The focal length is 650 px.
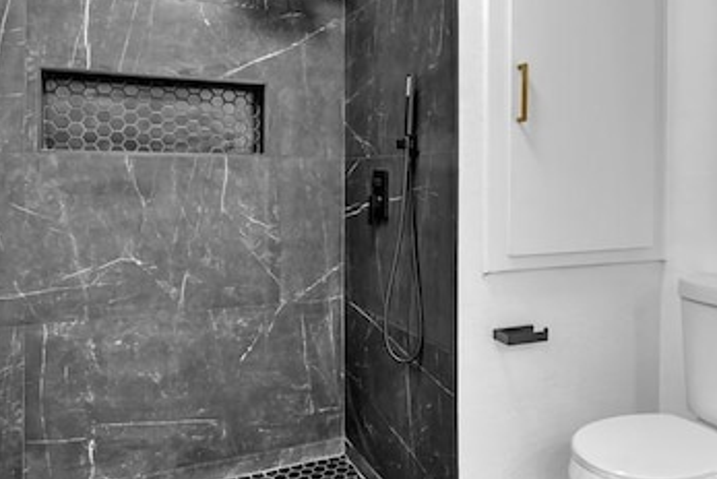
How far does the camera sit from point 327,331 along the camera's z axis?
2.67 m

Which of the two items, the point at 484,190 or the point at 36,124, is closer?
the point at 484,190

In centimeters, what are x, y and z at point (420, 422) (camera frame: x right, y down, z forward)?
(20, 58, 211)

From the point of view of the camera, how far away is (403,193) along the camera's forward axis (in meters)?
2.14

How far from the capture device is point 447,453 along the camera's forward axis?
1.97 metres

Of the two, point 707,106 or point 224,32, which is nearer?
point 707,106

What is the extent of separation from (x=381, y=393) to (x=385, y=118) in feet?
3.23

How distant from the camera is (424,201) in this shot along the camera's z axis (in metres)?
2.04

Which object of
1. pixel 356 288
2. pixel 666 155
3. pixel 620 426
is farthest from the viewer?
pixel 356 288

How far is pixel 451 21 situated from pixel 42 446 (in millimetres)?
1935

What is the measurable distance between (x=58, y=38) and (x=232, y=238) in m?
0.91

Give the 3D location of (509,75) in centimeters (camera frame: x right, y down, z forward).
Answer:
(45, -49, 186)

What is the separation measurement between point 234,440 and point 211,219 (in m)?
0.84

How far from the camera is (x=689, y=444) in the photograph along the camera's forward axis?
5.30 ft

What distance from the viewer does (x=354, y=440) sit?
2632 millimetres

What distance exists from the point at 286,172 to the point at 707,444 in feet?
5.49

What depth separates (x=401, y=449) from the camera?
224cm

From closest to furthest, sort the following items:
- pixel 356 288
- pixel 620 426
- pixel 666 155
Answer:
1. pixel 620 426
2. pixel 666 155
3. pixel 356 288

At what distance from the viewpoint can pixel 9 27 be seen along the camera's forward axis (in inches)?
84.8

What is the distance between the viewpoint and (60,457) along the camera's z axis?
2.34 m

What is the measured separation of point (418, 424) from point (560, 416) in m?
0.45

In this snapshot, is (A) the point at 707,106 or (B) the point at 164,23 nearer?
(A) the point at 707,106

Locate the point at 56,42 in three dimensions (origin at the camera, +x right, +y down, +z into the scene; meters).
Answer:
(-1.01, -0.67, 2.21)
